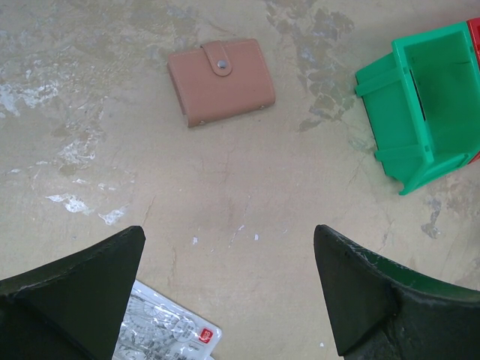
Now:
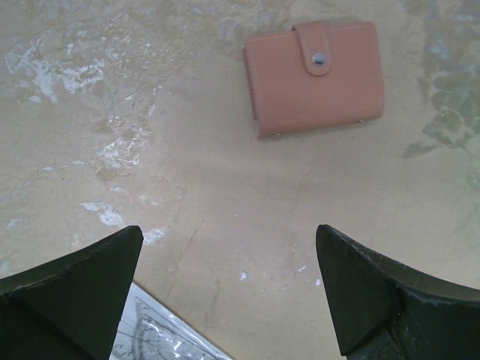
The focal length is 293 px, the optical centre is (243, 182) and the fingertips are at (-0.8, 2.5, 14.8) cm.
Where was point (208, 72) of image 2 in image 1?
[143, 83]
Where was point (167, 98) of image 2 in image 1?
[113, 105]
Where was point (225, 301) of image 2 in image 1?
[183, 264]
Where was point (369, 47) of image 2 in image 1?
[256, 55]
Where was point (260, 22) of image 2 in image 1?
[177, 45]
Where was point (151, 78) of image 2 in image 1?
[98, 91]
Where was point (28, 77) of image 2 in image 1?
out of view
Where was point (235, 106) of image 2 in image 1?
[167, 106]
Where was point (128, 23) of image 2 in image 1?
[75, 52]
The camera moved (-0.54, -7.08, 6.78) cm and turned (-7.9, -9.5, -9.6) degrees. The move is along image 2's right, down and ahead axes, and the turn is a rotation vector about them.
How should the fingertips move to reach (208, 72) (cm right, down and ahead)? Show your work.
Match in image 1: (143, 83)
Lens distortion: small
Without the rotation = (143, 83) rotated by (7.9, 9.5, 9.6) degrees = (212, 28)
Shift in y = 28 - 72 = -44 px
Pixels from centre = 28 - 182 = -154 px
Depth = (focal length × move down - pixels from centre × move ahead) / shift = (293 × (-7.08) - (-154) × 6.78) / (-44) = (-2074.44 - (-1044.12)) / (-44) = -1030.32 / (-44) = 23.4 cm
Right of the camera = (x - centre x) × depth / focal length = (208 - 243) × 23.4 / 293 = -2.8 cm
Down from the camera = (y - centre y) × depth / focal length = (72 - 182) × 23.4 / 293 = -8.8 cm
From the fingertips = (right, down, depth) - fingertips = (-2.8, -8.8, 23.4) - (-0.8, 2.5, 14.8) = (-2.0, -11.3, 8.6) cm
Between the fingers? no
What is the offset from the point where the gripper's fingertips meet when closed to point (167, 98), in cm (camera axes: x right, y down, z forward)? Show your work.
Match in image 1: (113, 105)
Lens distortion: small
Without the rotation = (113, 105) rotated by (7.9, 9.5, 9.6) degrees = (180, 49)
Shift in y = 49 - 98 = -49 px
Pixels from centre = 49 - 182 = -133 px
Depth = (focal length × move down - pixels from centre × move ahead) / shift = (293 × (-7.08) - (-133) × 6.78) / (-49) = (-2074.44 - (-901.74)) / (-49) = -1172.7 / (-49) = 23.9 cm
Right of the camera = (x - centre x) × depth / focal length = (167 - 243) × 23.9 / 293 = -6.2 cm
Down from the camera = (y - centre y) × depth / focal length = (98 - 182) × 23.9 / 293 = -6.9 cm
From the fingertips = (right, down, depth) - fingertips = (-6.2, -6.9, 23.9) - (-0.8, 2.5, 14.8) = (-5.4, -9.4, 9.1) cm
Between the fingers? no
